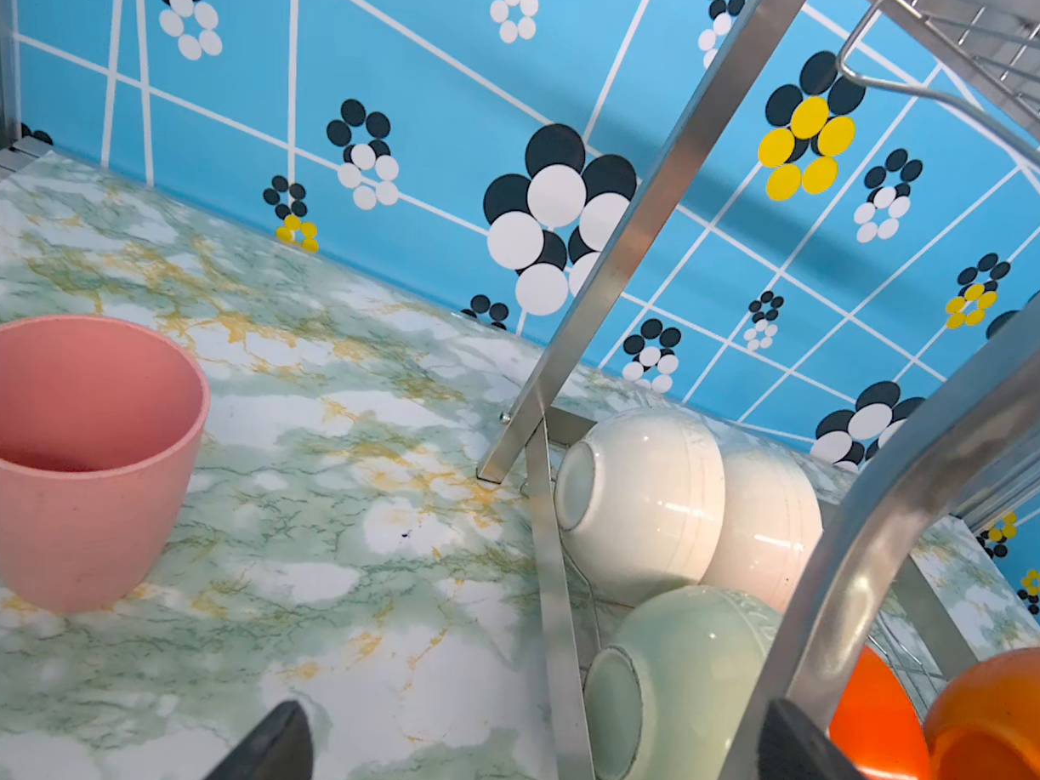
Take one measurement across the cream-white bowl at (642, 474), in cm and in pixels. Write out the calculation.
Actual size ~ 9.6 cm
Opposite edges: (561, 533), (723, 474)
Apparent size = sqrt((723 - 561)**2 + (533 - 474)**2) = 172 px
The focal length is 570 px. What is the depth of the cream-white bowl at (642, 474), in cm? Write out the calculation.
Distance = focal length * actual size / apparent size = 570 * 9.6 / 172 = 31.8 cm
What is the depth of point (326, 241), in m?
0.554
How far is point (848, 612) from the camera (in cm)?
14.5
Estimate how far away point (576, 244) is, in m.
0.590
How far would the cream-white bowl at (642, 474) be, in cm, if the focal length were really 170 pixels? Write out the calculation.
Distance = focal length * actual size / apparent size = 170 * 9.6 / 172 = 9.5 cm
